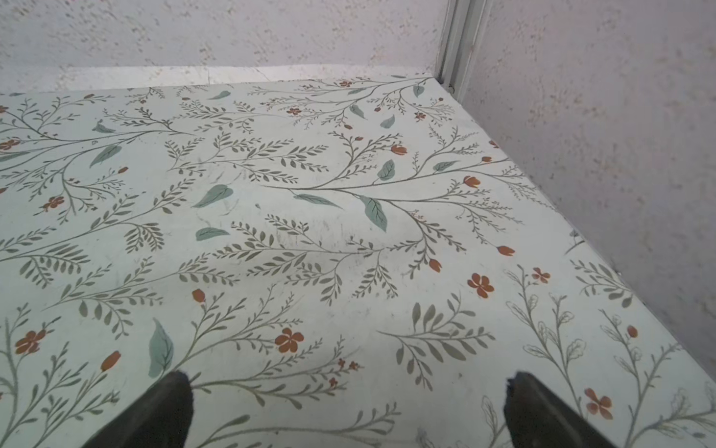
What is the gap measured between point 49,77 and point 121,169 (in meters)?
0.234

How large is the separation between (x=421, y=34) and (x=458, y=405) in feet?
1.441

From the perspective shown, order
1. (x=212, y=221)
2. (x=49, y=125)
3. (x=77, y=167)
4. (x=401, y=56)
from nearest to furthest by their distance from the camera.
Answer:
(x=212, y=221) < (x=77, y=167) < (x=49, y=125) < (x=401, y=56)

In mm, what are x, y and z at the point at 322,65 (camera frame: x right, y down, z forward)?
(-50, -207, 446)

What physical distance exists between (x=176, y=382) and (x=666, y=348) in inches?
10.12

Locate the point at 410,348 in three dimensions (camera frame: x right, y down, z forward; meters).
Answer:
(0.030, 0.065, 0.191)

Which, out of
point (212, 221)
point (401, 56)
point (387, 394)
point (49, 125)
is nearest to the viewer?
point (387, 394)

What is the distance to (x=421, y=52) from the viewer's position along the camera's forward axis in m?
0.468

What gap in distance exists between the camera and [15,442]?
0.149 m

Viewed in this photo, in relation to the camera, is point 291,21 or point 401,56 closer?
point 291,21

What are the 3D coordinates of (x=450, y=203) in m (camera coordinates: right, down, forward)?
(0.077, -0.017, 0.275)

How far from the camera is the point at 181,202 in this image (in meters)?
0.253

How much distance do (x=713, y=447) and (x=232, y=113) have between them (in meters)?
0.415

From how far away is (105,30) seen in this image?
365mm

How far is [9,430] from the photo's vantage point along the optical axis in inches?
5.95

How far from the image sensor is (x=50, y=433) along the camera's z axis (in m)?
0.152

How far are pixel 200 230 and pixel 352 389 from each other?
0.485 ft

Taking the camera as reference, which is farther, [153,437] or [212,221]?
[212,221]

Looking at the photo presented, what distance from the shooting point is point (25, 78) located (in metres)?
0.372

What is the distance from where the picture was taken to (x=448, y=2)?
16.93 inches

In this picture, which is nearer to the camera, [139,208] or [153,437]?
[153,437]

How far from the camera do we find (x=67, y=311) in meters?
0.189

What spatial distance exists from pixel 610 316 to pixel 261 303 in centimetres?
21.8
